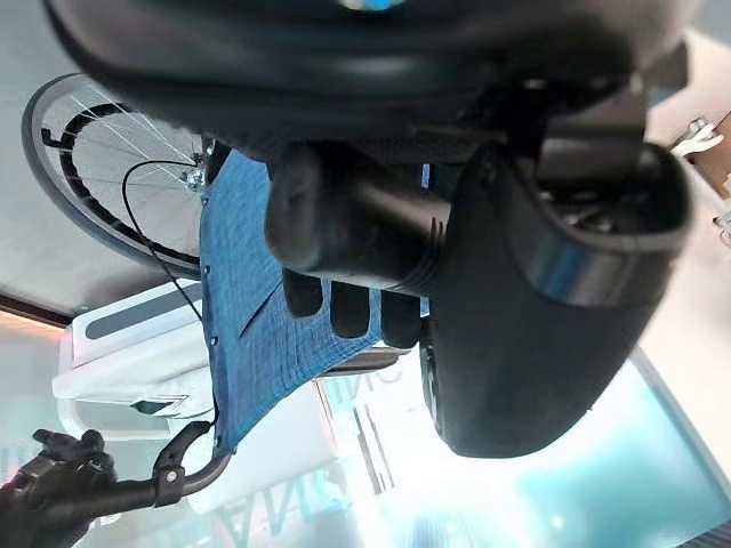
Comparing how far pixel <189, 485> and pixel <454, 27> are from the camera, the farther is pixel <189, 485>.
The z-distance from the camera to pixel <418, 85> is 0.04 m.
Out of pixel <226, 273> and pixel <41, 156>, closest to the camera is pixel <226, 273>.
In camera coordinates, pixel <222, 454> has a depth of 0.40 m.
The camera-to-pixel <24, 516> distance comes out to 0.31 m.
